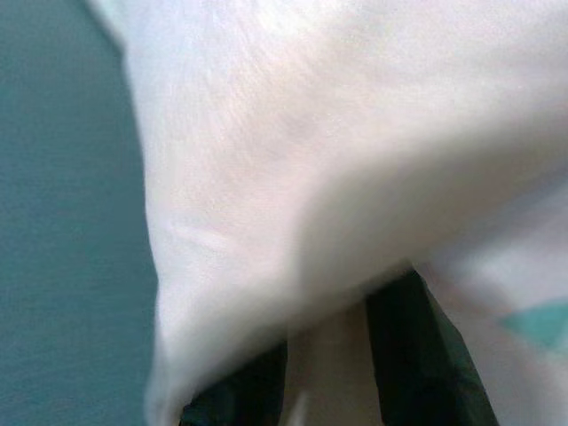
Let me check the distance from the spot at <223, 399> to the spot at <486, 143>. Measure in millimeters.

Close to 89 mm.

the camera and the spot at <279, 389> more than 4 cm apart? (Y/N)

Y

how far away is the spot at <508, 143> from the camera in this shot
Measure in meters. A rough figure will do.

I'd estimate 0.10 m.

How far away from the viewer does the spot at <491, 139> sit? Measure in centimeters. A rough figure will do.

Roughly 10 cm.

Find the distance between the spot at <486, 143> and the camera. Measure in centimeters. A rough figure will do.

Roughly 10 cm from the viewpoint.

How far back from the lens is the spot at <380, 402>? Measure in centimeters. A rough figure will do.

Depth: 7 cm.

